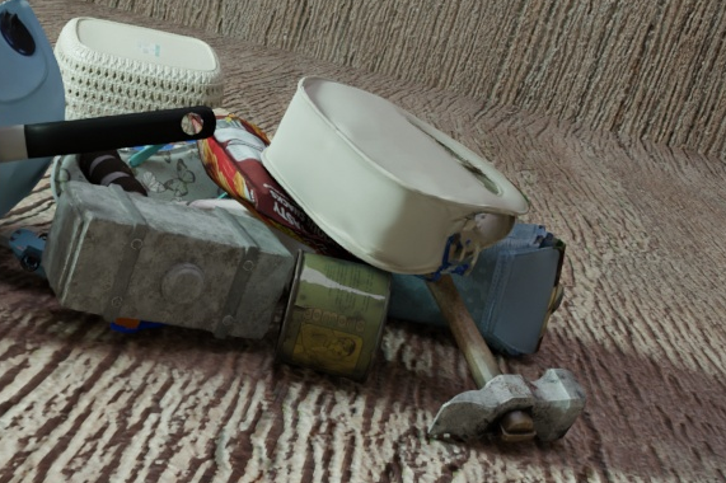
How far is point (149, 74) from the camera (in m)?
1.422
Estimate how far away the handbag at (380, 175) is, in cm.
94.4
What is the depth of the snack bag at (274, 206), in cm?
97.8
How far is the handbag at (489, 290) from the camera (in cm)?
107.1
